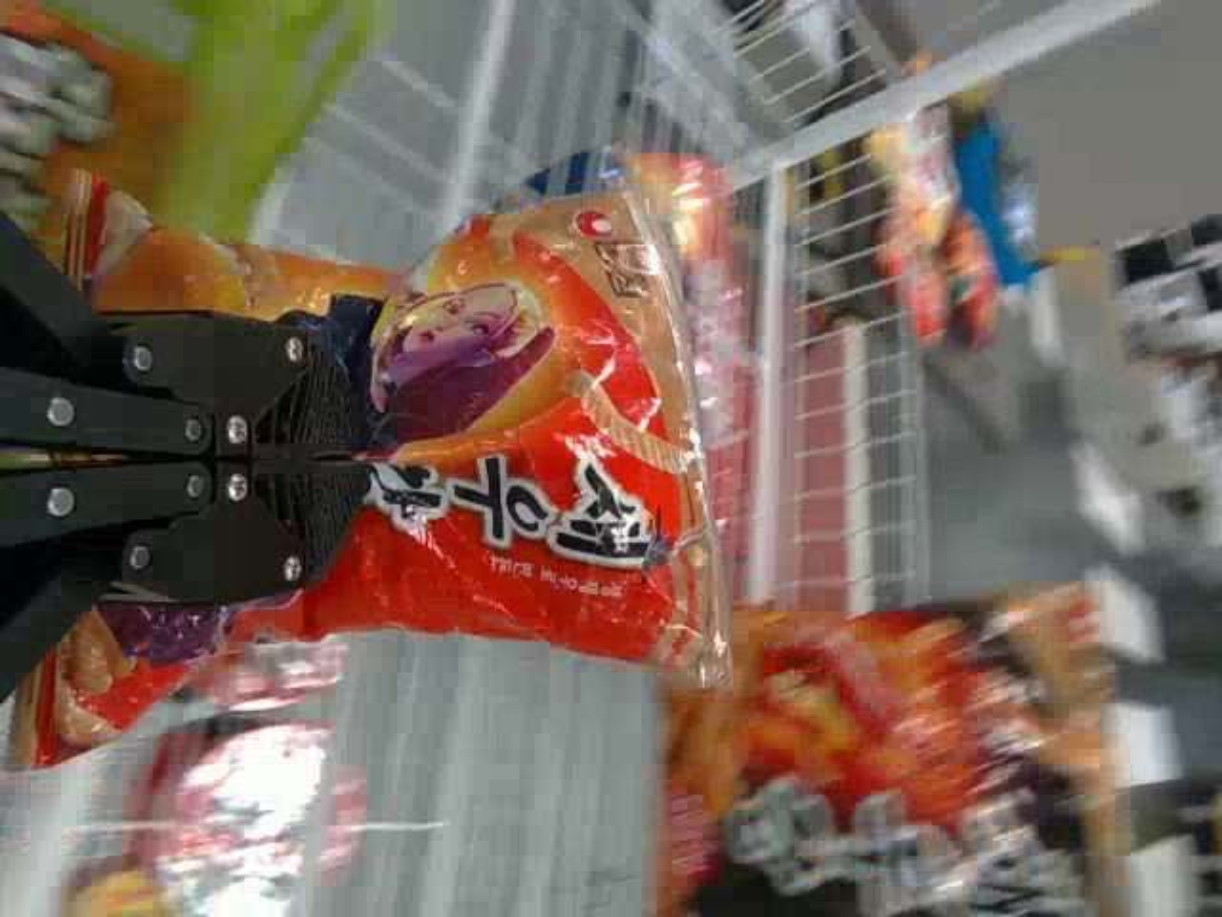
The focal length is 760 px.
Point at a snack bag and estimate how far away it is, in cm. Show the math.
Position in the image: (905, 759)
Opposite edges: (667, 754), (1105, 750)
Span in pixels = √((1105 − 667)² + (754 − 750)²) = 438 px
True span ≈ 18.1 cm
Depth = focal length × true span ÷ span in pixels = 760 × 18.1 ÷ 438 = 31.4 cm
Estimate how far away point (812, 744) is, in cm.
31.9
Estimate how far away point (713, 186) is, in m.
0.531
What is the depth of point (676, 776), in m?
0.359
